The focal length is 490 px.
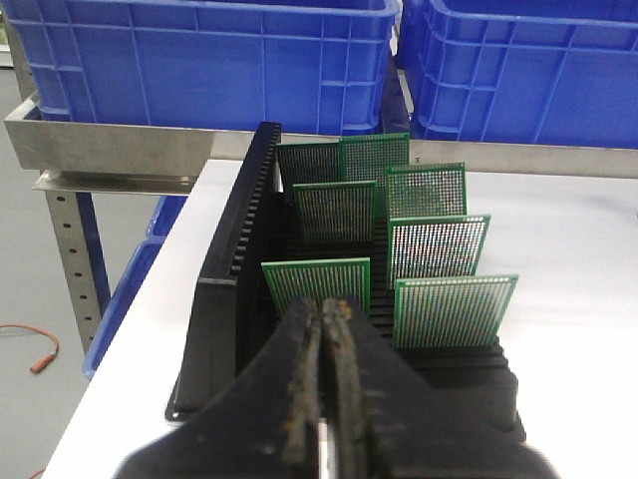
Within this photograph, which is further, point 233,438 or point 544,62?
point 544,62

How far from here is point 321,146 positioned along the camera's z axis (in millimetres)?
419

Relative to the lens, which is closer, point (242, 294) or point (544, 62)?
point (242, 294)

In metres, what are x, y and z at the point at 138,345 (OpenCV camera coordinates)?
(-0.124, 0.087, 0.335)

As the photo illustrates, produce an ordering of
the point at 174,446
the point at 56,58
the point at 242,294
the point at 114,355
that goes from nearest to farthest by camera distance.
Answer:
the point at 174,446 < the point at 242,294 < the point at 114,355 < the point at 56,58

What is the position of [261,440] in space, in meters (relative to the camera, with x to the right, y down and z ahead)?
(-0.007, 0.028, 0.061)

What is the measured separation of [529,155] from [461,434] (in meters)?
0.599

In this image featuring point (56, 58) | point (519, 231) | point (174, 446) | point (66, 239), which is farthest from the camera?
point (66, 239)

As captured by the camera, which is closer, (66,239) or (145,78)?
(145,78)

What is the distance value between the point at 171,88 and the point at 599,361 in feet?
1.619

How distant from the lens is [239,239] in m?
0.282

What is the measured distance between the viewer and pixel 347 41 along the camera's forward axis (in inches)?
20.69

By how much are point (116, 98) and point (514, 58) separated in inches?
17.83

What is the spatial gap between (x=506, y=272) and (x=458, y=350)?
0.507ft

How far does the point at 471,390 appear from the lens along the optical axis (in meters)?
0.272

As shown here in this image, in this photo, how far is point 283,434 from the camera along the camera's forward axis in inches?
2.48

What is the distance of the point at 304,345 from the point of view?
0.098m

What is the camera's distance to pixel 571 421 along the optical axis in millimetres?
297

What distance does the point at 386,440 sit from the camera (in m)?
0.062

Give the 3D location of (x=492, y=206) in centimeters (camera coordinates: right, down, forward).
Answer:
(18.8, -1.2, 53.2)

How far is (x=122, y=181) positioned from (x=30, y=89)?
0.244 meters

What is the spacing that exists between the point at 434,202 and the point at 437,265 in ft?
0.201

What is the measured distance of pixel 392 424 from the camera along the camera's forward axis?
0.066 meters
